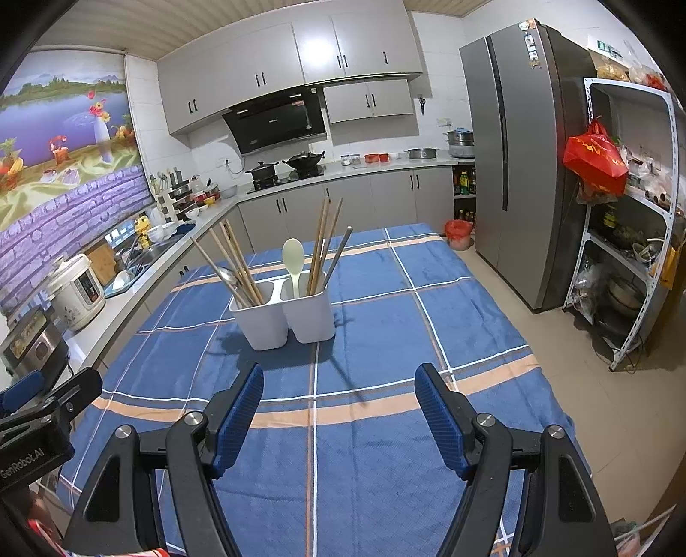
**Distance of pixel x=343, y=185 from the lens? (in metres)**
2.114 m.

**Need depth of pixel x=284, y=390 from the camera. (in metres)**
0.349 m.

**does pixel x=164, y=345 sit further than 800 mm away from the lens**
No.

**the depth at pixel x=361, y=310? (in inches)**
18.4 in.

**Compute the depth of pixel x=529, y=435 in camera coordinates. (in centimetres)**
6.5 cm.

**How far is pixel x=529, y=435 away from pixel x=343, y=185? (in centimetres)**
227.9 cm.

